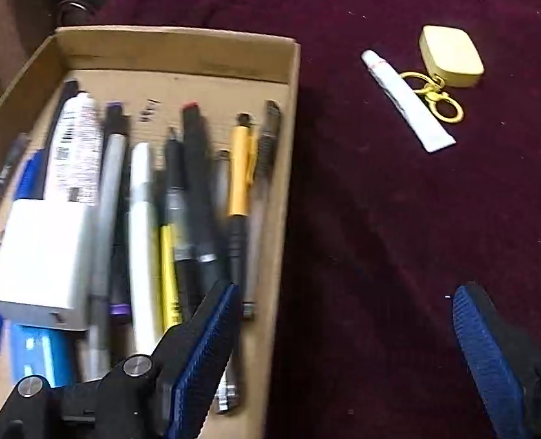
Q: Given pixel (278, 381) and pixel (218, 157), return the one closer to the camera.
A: Pixel (278, 381).
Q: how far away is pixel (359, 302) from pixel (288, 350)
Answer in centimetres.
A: 4.5 centimetres.
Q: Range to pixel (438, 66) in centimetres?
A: 27.8 centimetres.
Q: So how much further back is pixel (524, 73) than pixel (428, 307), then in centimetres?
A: 10.5 centimetres.
